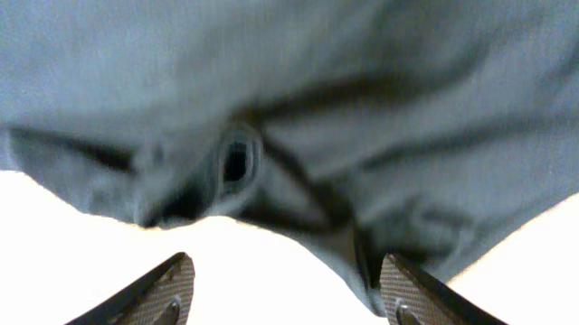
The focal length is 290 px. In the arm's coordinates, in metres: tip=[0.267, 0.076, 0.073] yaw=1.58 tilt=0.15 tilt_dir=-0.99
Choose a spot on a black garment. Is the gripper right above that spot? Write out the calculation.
Black garment: at (358, 123)
Going straight down, the gripper lands at: (305, 154)
Gap right in the picture ≈ 0.027 m
Gap up in the picture ≈ 0.020 m
Picture right, in the arm's axes = (cos(yaw), sin(yaw)) = (cos(1.58), sin(1.58)) = (-0.009, 1.000)
Picture up, in the arm's axes = (-sin(yaw), cos(yaw)) = (-1.000, -0.009)
Move = gap right × picture right + gap up × picture up = 0.027 × (-0.009, 1.000) + 0.020 × (-1.000, -0.009) = (-0.020, 0.027) m
Target = tip + move = (0.267, 0.076) + (-0.020, 0.027) = (0.247, 0.103) m
Distance to move = √((-0.020)² + 0.027²) = 0.034 m
Lined up (within 0.02 m)? 0.034 ≥ 0.02, so no
